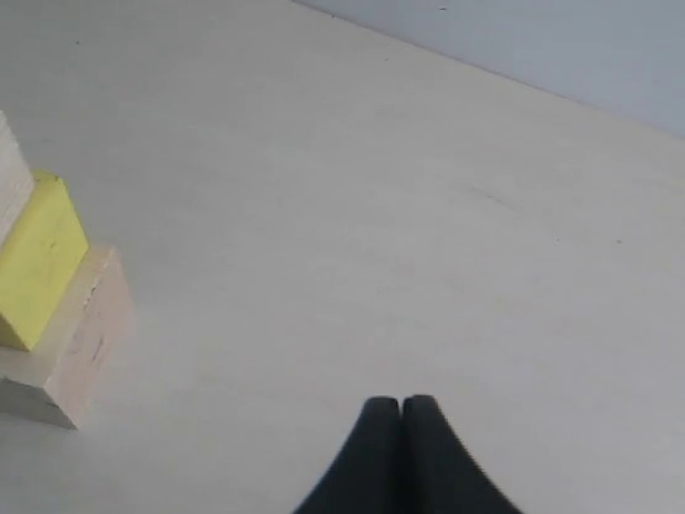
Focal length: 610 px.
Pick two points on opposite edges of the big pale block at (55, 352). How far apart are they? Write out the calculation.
Actual span ≈ 10.4 cm
Endpoints: (24, 416), (108, 249)
Span in the image = √((108 − 24)² + (416 − 249)²) = 187 px
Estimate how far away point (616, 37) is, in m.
0.517
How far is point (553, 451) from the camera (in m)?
0.411
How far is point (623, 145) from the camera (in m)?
0.572
